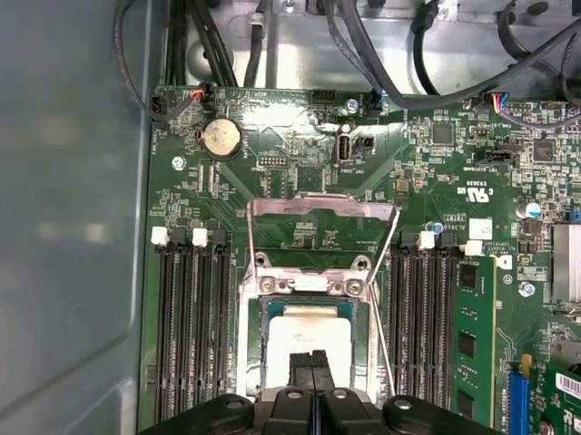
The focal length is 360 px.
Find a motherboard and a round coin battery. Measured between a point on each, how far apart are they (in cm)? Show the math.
Motherboard: pixel (291, 155), depth ≈ 19.9 cm
Round coin battery: pixel (221, 138), depth ≈ 19.3 cm
Gap in the image plane ≈ 3.9 cm
Depth gap = 19.9 - 19.3 = 0.6 cm
Total distance = √(gap in the image plane² + depth gap²) = √(3.9² + 0.6²) = 3.9 cm
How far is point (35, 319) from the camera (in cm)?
11.4
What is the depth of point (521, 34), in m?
0.220
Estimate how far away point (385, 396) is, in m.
0.193
